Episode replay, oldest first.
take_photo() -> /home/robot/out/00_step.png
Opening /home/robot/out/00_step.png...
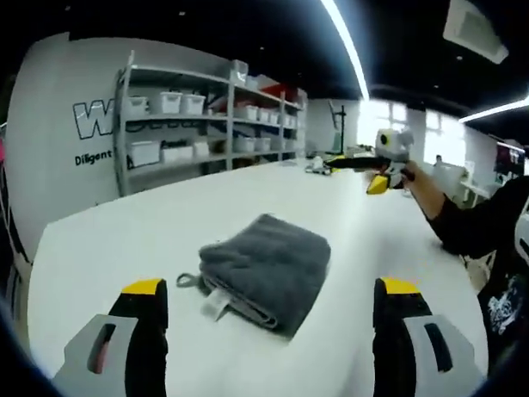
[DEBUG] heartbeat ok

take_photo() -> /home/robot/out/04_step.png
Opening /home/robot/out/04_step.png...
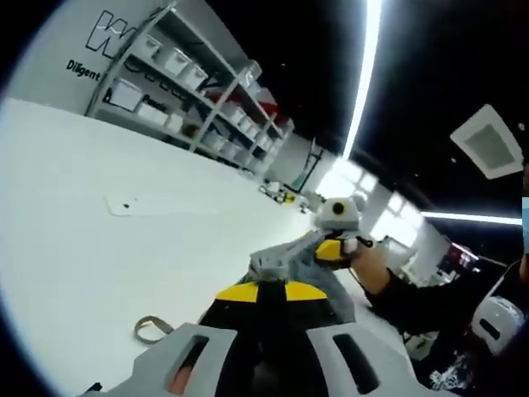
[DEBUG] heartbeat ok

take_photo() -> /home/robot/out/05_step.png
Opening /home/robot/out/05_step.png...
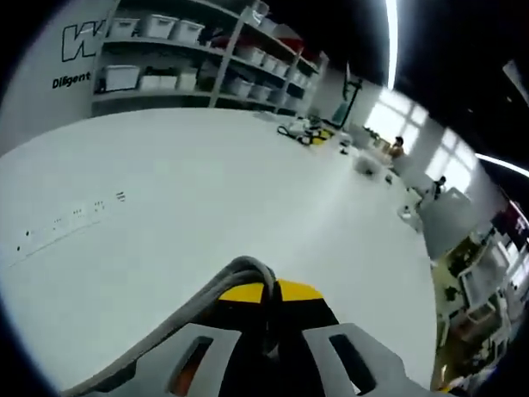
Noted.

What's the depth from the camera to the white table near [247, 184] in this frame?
368mm

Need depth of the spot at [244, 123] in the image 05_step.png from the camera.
798mm

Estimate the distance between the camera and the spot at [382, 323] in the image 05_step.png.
179mm

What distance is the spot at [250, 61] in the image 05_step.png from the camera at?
2048mm

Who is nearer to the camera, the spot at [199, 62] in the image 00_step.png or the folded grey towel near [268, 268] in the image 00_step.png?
the folded grey towel near [268, 268] in the image 00_step.png

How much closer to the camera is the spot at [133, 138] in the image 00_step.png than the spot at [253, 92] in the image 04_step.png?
903mm

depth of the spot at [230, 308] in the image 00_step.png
219mm

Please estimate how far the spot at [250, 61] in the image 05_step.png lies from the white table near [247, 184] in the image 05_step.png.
2549mm

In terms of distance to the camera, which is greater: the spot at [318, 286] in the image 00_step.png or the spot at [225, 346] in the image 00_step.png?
the spot at [318, 286] in the image 00_step.png

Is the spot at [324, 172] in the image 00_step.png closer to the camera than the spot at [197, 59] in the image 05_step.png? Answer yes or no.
yes

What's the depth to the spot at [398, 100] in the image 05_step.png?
3709mm

